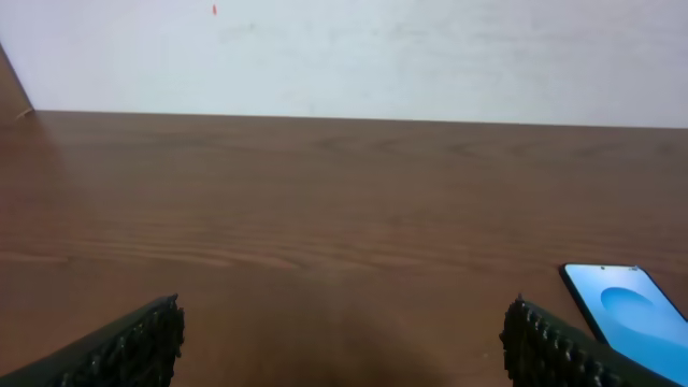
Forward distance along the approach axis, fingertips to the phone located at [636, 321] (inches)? approximately 5.2 inches
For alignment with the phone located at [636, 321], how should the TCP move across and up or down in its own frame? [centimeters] right 23.3 centimeters / down 14.1 centimeters
